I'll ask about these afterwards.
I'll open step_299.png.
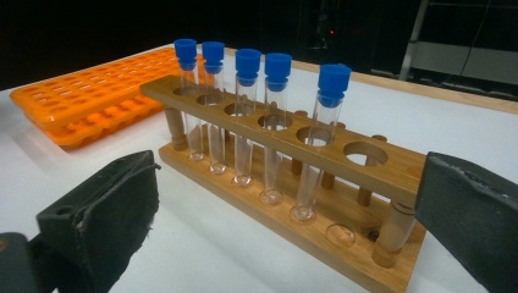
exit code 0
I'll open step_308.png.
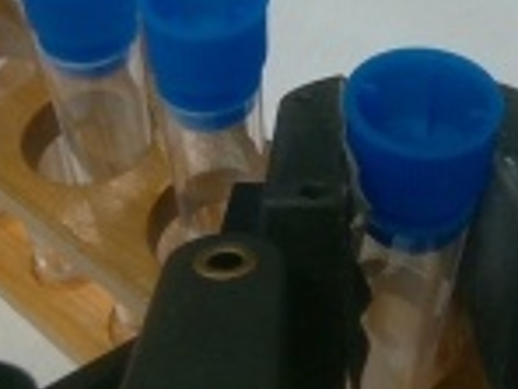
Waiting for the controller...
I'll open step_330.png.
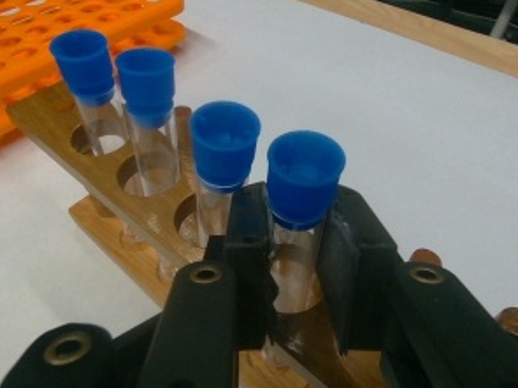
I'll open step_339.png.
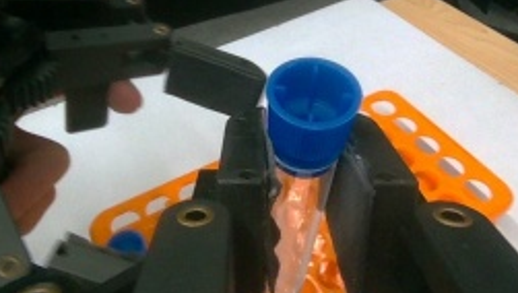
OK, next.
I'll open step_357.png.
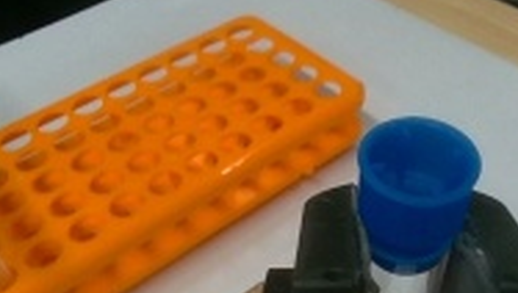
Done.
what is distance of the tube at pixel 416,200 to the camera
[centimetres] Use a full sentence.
The camera sees the tube at pixel 416,200 at a depth of 6.6 cm.

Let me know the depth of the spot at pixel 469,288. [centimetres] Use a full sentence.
From the viewpoint of this photo, the spot at pixel 469,288 is 7.5 cm away.

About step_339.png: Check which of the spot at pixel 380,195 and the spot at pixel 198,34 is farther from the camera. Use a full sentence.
Seen from the camera, of the spot at pixel 380,195 and the spot at pixel 198,34 the further one is the spot at pixel 198,34.

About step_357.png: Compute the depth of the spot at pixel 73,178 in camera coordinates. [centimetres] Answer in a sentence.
The distance between the camera and the spot at pixel 73,178 comes out to 33.2 cm.

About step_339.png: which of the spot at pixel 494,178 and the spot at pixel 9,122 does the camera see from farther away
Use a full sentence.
For the spot at pixel 494,178 versus the spot at pixel 9,122, the deeper object is the spot at pixel 494,178.

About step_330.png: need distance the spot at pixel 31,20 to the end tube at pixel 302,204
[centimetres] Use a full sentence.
The end tube at pixel 302,204 lies at a distance from the spot at pixel 31,20 of about 31.5 cm.

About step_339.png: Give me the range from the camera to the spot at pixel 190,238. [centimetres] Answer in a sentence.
The distance between the camera and the spot at pixel 190,238 comes out to 6.5 cm.

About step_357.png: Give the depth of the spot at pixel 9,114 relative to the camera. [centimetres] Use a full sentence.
The distance between the lens and the spot at pixel 9,114 is 46.6 cm.

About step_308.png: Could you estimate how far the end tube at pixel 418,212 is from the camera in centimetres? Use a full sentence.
The camera is separated from the end tube at pixel 418,212 by 7.8 cm.

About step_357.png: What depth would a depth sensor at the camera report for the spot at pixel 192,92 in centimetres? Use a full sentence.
The z-distance from the camera to the spot at pixel 192,92 is 37.8 cm.

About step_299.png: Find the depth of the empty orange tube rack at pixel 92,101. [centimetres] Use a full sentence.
Measured from the camera, the empty orange tube rack at pixel 92,101 is 30.0 cm away.

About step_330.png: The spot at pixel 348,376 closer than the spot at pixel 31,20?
yes

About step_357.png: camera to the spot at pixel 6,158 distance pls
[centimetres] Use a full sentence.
By my estimate, the spot at pixel 6,158 is 35.1 cm from the camera.

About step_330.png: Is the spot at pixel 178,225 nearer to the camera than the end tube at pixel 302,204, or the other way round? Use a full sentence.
The end tube at pixel 302,204 and the spot at pixel 178,225 differ in depth, and the closer of them is the end tube at pixel 302,204.

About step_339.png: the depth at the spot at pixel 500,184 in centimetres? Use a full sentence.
The spot at pixel 500,184 is at a depth of 28.7 cm.

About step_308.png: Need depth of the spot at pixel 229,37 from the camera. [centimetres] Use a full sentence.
The estimated depth of the spot at pixel 229,37 from the camera is 7.4 cm.

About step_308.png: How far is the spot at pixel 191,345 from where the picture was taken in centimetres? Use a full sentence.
Measured from the camera, the spot at pixel 191,345 is 6.1 cm away.

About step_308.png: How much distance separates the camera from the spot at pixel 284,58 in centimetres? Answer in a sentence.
The distance between the camera and the spot at pixel 284,58 comes out to 26.3 cm.

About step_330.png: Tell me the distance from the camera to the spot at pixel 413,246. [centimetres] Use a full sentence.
Relative to the camera, the spot at pixel 413,246 sits at a depth of 21.3 cm.

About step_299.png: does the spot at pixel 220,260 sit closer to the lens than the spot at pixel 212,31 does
yes

